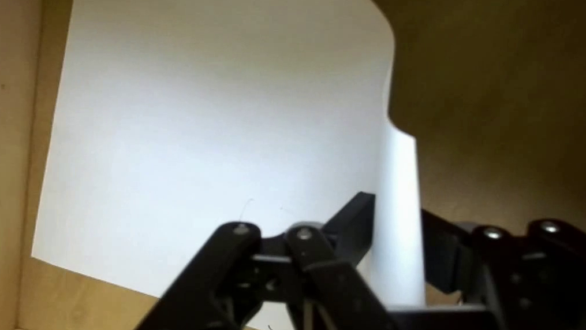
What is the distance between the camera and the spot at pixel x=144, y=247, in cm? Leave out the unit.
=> 24.1
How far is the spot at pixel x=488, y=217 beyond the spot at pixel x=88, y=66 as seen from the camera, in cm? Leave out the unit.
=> 4.0
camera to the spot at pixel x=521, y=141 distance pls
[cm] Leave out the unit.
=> 20.5
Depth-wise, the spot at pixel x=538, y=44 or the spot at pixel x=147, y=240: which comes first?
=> spot at pixel x=538, y=44
